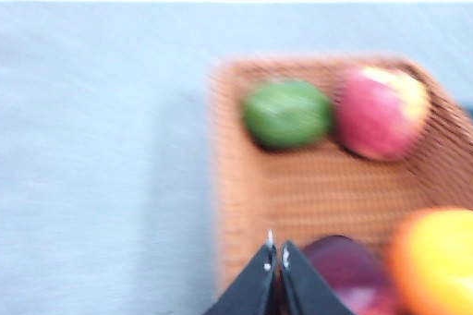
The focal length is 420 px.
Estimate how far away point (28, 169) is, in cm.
35.2
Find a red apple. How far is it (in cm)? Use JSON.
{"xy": [383, 104], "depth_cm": 32.2}
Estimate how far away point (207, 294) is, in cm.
27.0
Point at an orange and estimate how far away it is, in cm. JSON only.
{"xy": [469, 275], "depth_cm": 21.0}
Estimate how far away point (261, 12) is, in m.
0.64
